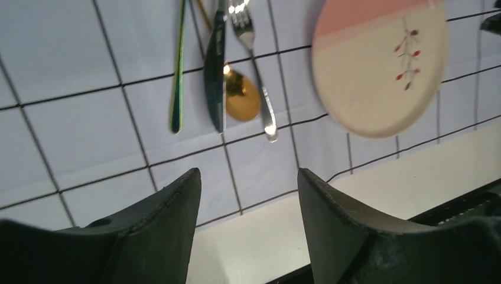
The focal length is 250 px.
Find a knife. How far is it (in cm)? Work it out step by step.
Position in the image: (214, 85)
Edge pixels: (214, 16), (214, 125)
Span in the image = 125 - 16 = 109 px
True span ≈ 10.6 cm
Distance = focal length · true span / span in the image = 250 · 10.6 / 109 = 24.3 cm
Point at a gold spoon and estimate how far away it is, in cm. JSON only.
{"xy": [242, 94], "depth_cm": 25.8}
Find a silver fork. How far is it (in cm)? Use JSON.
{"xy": [244, 15], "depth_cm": 26.0}
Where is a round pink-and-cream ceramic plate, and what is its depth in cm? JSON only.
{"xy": [380, 47], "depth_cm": 31.4}
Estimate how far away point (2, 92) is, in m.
0.210
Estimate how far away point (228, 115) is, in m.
0.275
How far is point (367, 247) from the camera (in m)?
0.059
